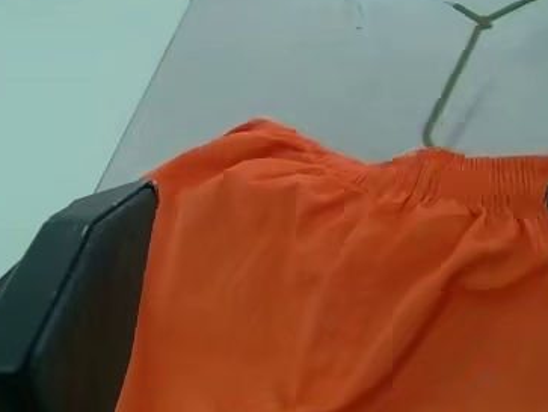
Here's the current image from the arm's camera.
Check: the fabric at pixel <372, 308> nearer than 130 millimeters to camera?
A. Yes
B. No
B
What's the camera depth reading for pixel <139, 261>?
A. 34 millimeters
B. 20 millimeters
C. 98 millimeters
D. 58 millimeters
C
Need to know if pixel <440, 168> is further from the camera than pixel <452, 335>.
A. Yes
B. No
A
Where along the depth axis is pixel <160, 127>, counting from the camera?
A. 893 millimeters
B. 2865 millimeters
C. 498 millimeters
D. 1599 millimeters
C
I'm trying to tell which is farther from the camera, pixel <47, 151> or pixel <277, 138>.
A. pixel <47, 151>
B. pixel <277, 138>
A
